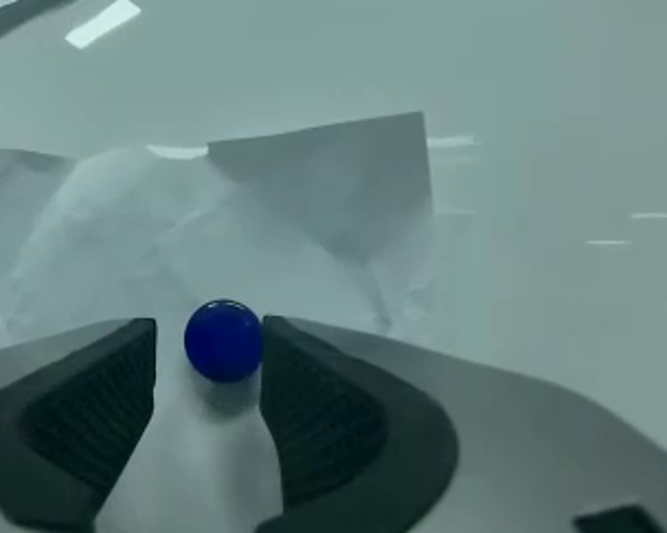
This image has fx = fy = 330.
Prompt: Which one is farther, camera-wise: point x=170, y=384 or point x=106, y=367?
Response: Point x=170, y=384

Prompt: Point to the crumpled sheet.
Response: x=255, y=189

